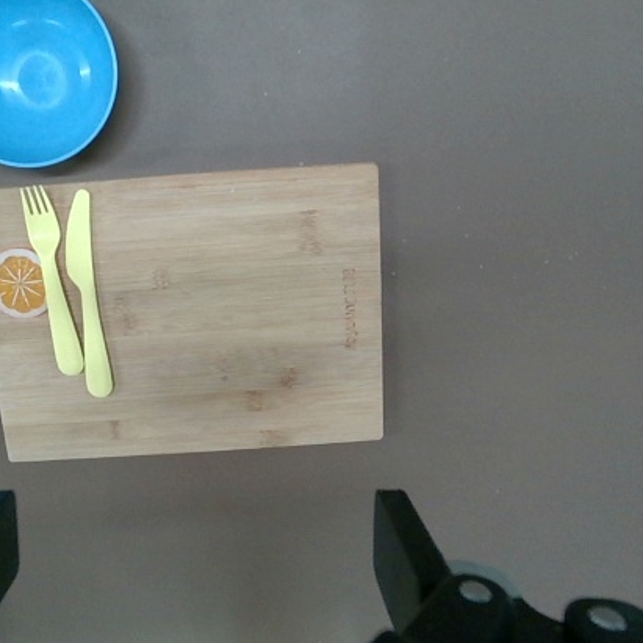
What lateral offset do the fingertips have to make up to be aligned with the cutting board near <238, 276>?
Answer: 1.3 centimetres right
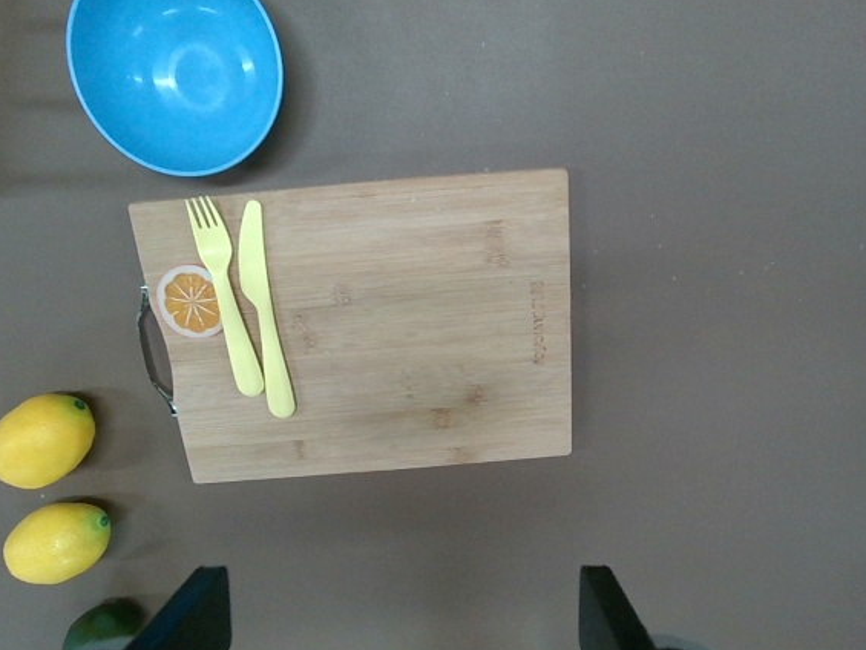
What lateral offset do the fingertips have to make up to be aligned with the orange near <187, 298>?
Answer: 18.7 centimetres left
